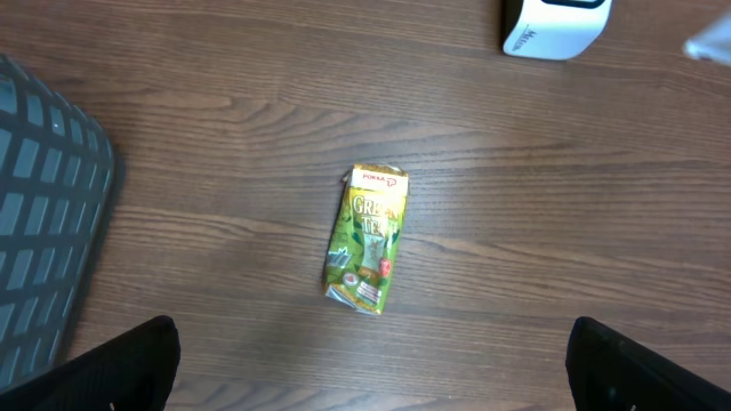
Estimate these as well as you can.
A ruler laid along the packet would read about 5.2 inches.
The white scanner is at a depth of 14.4 inches.
